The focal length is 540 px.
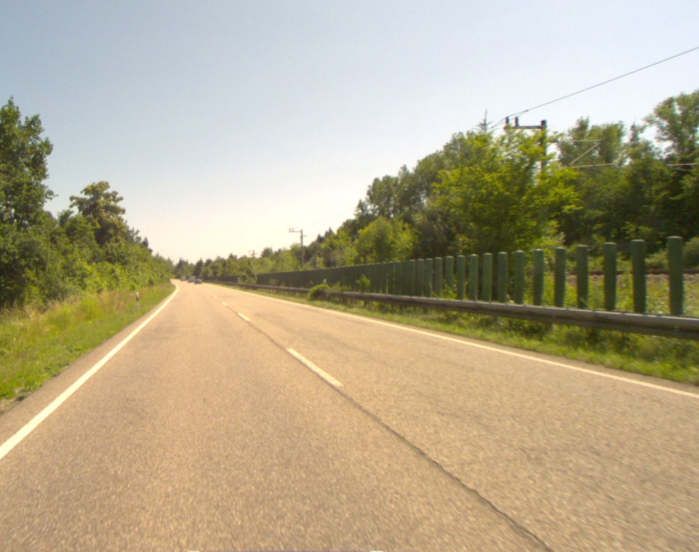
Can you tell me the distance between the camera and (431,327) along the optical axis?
15630 millimetres

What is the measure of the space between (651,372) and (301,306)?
65.9ft

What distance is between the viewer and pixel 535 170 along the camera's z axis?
68.6 ft

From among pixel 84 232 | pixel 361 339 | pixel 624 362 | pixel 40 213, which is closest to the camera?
pixel 624 362

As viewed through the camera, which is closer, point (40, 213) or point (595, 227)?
point (40, 213)

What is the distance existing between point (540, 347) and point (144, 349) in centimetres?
826

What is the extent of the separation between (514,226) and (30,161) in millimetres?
32651

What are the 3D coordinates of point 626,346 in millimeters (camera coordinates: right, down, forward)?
(4372, 1198, 10797)

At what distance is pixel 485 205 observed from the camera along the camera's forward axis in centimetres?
2167

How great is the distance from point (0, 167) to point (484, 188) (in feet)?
96.4

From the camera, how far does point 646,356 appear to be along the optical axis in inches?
412

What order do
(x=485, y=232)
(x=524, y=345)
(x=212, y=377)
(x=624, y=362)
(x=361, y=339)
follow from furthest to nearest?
1. (x=485, y=232)
2. (x=361, y=339)
3. (x=524, y=345)
4. (x=624, y=362)
5. (x=212, y=377)

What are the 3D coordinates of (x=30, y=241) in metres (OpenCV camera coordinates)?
(-20.90, -2.34, 31.64)

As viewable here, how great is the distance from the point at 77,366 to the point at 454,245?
683 inches

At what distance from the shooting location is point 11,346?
10.8 metres

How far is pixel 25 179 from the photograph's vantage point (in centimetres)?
3324

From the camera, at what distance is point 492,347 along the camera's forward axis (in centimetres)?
1247

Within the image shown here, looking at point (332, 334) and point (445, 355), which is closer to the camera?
point (445, 355)

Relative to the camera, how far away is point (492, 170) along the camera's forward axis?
834 inches

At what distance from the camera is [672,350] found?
10.1 m

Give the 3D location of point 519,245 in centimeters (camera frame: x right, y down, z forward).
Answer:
(557, -109, 2173)

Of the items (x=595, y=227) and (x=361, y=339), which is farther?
(x=595, y=227)

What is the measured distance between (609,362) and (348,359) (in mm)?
4012
